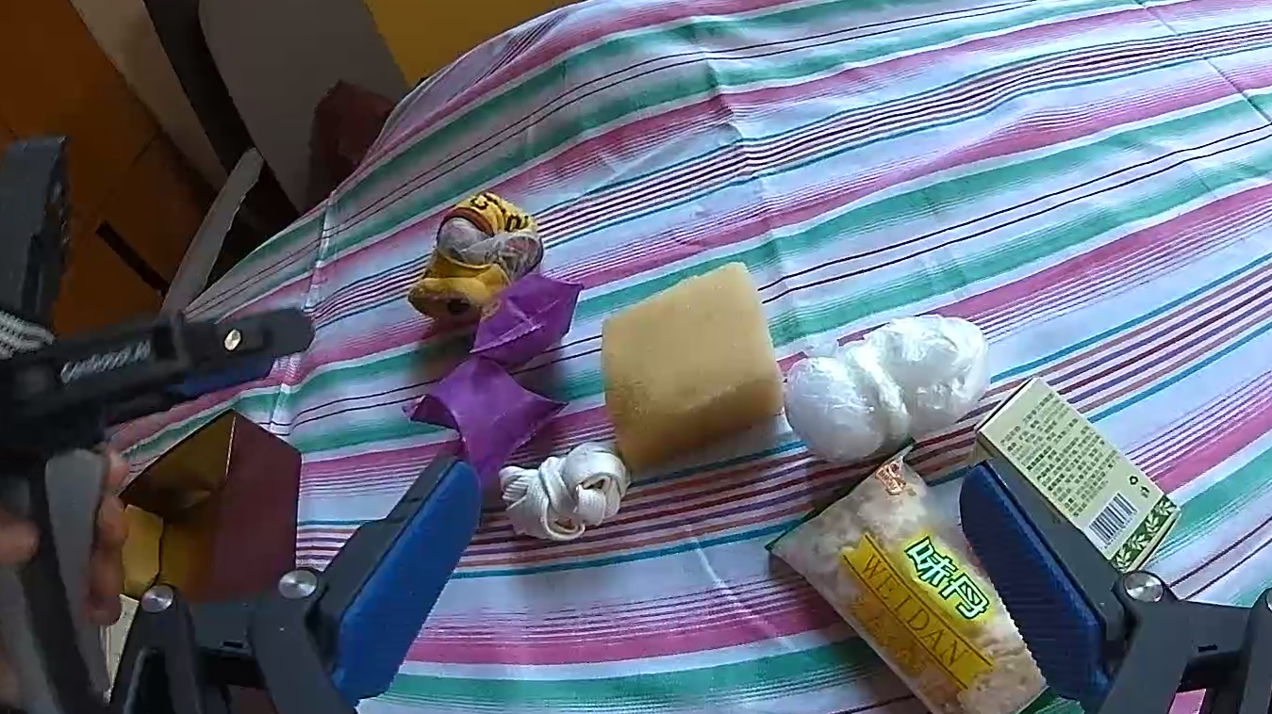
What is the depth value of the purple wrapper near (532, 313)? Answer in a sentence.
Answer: That's 24.5 centimetres.
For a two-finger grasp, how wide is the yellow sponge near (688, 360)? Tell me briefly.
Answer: 6.5 centimetres wide.
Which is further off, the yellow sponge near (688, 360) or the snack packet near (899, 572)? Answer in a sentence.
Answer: It would be the yellow sponge.
